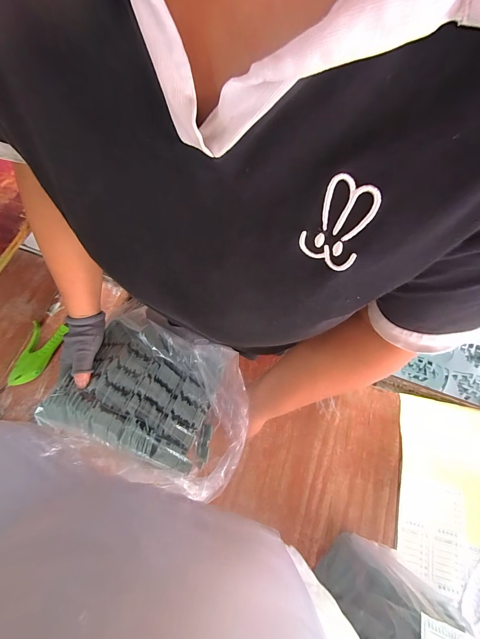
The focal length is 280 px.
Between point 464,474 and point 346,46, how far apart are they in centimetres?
61.0

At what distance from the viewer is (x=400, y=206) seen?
0.118 meters

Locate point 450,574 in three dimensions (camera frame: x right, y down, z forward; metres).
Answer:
(0.308, 0.374, 0.411)

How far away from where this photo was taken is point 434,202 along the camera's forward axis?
0.113m

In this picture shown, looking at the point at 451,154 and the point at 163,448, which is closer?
the point at 451,154

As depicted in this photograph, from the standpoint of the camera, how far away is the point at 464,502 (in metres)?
0.443

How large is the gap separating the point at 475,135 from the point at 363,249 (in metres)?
0.052

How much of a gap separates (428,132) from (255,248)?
86 mm

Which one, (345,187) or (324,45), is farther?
(345,187)

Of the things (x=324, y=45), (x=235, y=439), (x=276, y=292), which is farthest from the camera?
(x=235, y=439)

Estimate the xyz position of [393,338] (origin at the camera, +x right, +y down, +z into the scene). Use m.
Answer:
(0.134, 0.017, 0.244)

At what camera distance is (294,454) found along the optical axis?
0.477 meters

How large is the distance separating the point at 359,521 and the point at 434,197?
511mm

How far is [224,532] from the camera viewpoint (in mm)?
173

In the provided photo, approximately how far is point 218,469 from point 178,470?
0.054 m

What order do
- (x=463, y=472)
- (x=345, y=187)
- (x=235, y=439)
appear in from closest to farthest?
(x=345, y=187) → (x=235, y=439) → (x=463, y=472)

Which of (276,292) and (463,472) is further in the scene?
(463,472)

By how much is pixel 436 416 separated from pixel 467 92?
21.88 inches

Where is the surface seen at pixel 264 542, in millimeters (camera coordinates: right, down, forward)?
(15, 137, 172)

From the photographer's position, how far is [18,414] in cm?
49.5

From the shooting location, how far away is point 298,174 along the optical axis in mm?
129

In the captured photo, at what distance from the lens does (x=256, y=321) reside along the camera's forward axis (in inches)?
7.52

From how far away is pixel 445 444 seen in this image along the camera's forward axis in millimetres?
483
